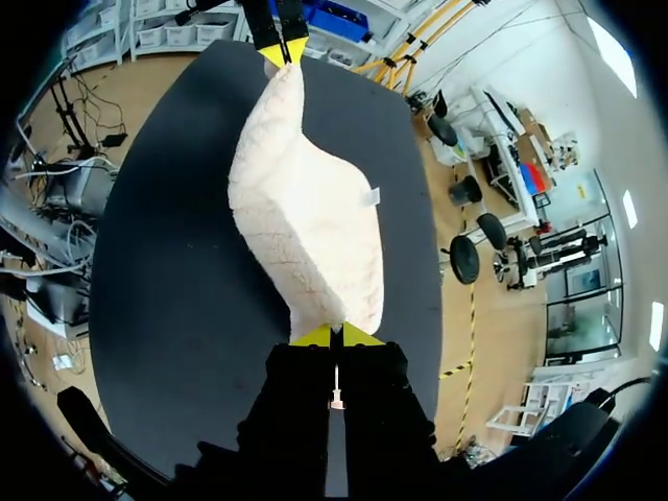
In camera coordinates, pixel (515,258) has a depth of 2.00 m.
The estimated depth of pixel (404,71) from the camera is 1.51 m.
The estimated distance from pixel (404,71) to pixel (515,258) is 2.37 m.
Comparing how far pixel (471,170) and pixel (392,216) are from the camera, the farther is pixel (471,170).
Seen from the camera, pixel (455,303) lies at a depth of 1.48 m.
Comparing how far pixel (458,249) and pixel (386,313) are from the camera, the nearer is pixel (386,313).
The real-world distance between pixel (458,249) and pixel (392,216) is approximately 0.88 m.
